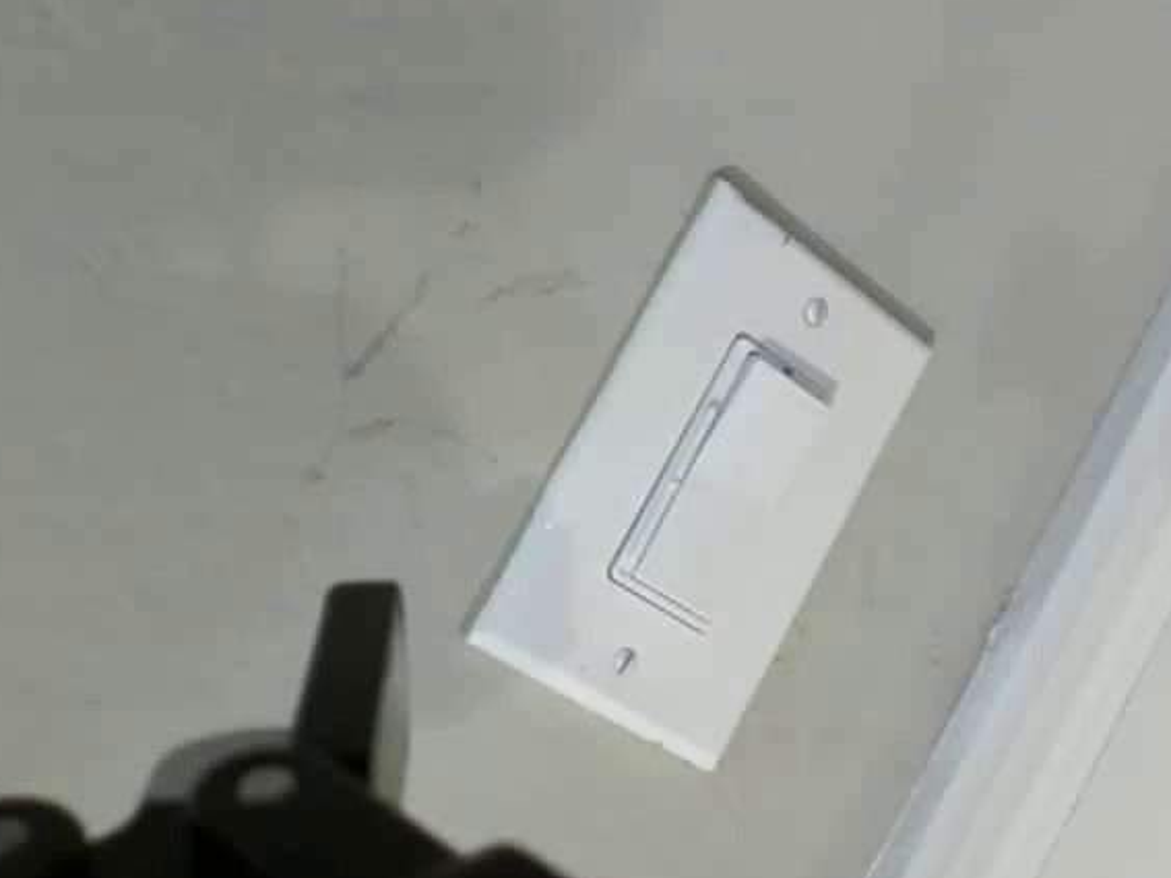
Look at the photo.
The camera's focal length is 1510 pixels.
Give me the range from the camera to the white light switch. -> The white light switch sits about 360 mm away.
How much does the white light switch measure along its longest side? -> Maybe 125 mm.
